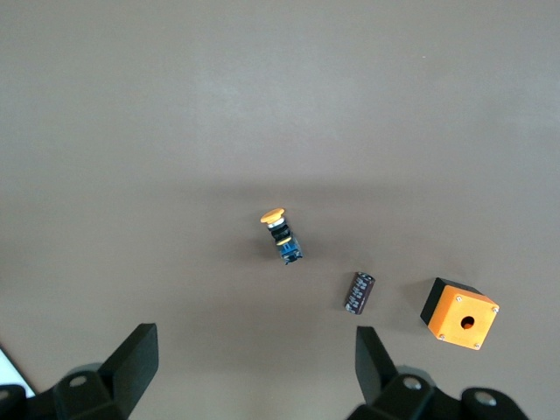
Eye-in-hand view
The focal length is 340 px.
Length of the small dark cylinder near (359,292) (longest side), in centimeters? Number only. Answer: 6.8
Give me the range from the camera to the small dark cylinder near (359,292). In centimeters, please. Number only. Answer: 52.6
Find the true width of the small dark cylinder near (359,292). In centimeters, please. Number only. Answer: 3.4
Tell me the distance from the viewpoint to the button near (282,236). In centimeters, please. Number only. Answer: 50.0
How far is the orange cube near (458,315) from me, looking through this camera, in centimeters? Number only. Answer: 49.4
